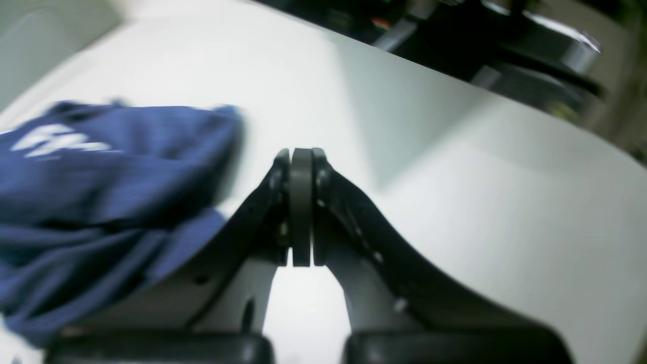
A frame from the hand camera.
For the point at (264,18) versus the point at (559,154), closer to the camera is the point at (559,154).
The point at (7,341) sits nine inches from the camera.
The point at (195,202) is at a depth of ten inches.
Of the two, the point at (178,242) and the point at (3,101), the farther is the point at (3,101).
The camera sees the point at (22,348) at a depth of nine inches.
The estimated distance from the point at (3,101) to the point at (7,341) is sixteen inches.
